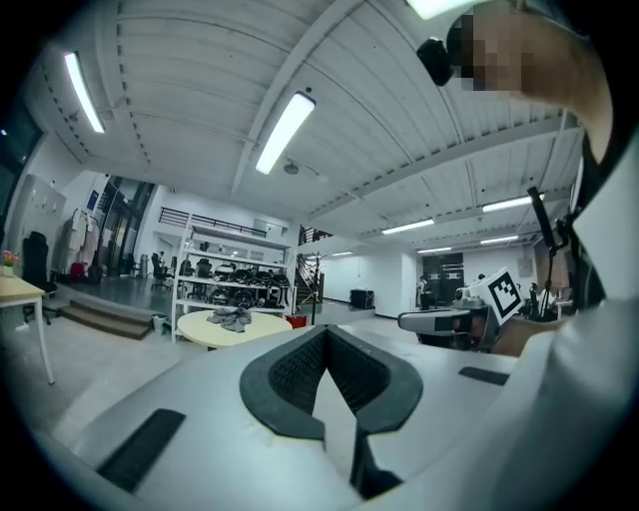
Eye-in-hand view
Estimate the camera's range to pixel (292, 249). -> ~312 cm
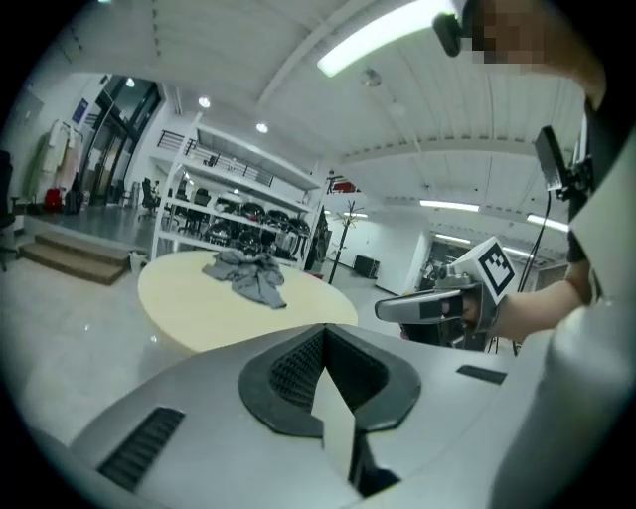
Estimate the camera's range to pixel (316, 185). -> ~216 cm
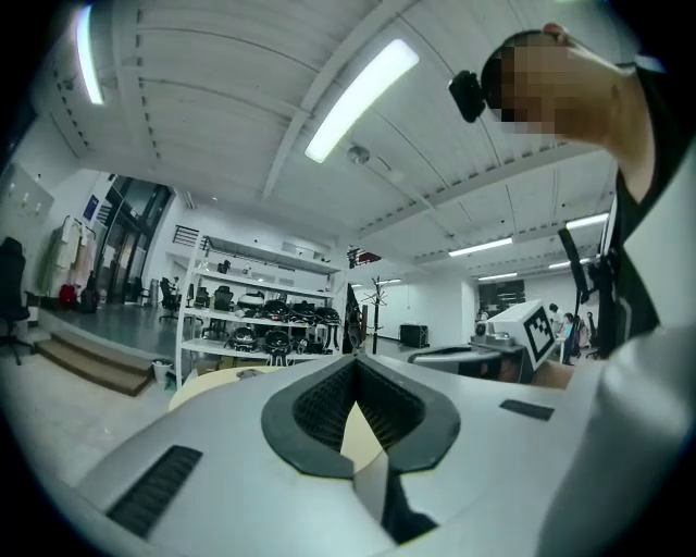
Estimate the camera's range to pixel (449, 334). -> ~422 cm
